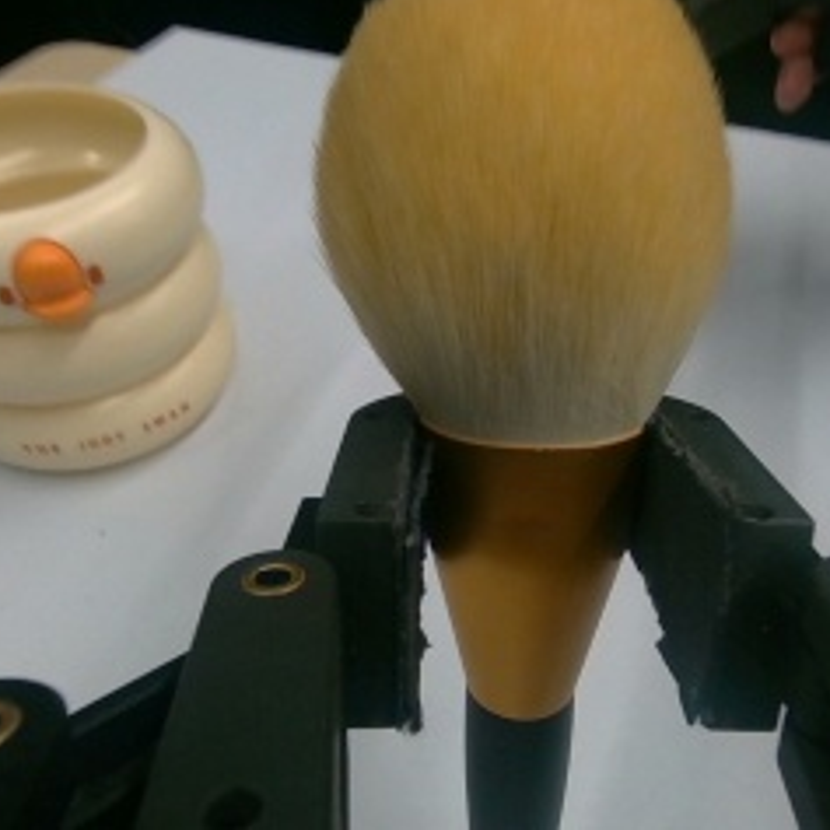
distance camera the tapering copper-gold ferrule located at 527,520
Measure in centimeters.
I'd estimate 9.2 centimeters.
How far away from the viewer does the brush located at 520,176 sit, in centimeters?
Around 7.1 centimeters.
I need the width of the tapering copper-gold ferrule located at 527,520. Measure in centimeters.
Around 2.2 centimeters across.
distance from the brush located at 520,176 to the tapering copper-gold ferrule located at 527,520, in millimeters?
About 41 millimeters.
